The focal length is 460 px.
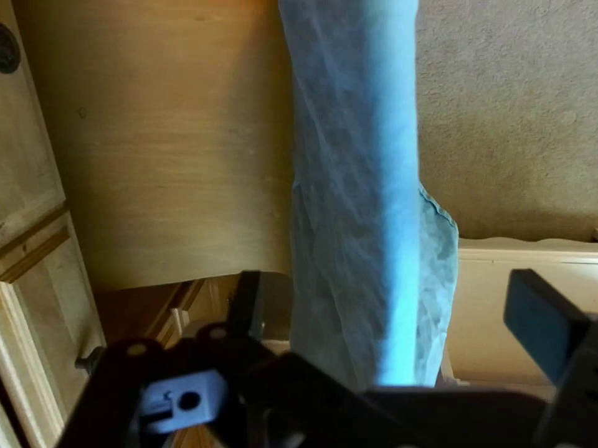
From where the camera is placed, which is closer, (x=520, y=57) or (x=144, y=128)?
(x=144, y=128)

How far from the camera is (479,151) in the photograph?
3.030ft

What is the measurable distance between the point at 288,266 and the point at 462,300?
1.619 feet

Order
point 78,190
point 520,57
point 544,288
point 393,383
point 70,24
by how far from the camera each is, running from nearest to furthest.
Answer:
point 544,288, point 393,383, point 70,24, point 78,190, point 520,57

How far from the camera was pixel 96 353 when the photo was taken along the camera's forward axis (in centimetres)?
42.6

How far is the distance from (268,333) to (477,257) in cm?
59.2

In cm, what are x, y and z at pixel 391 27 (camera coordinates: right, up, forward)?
(2.7, 5.8, 13.5)

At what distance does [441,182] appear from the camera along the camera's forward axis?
962mm

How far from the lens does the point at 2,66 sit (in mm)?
306

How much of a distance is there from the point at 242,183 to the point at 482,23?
0.555 metres

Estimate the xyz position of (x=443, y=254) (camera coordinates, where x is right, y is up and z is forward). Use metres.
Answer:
(0.124, -0.027, 0.393)

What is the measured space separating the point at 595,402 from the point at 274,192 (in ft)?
1.722

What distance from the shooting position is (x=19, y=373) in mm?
360

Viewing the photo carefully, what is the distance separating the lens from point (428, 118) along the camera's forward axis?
907mm

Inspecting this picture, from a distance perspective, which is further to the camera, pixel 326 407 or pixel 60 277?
pixel 60 277

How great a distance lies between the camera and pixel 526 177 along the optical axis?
3.074ft

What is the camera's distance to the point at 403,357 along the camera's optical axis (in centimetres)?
19.2

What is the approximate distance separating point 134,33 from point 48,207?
0.255m

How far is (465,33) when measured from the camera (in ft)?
2.729

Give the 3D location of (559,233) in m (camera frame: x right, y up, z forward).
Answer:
(0.561, -0.020, 0.981)

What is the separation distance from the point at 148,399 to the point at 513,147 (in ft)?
3.136

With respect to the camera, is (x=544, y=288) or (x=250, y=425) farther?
(x=544, y=288)

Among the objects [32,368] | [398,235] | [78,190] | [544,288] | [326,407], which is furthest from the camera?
[78,190]
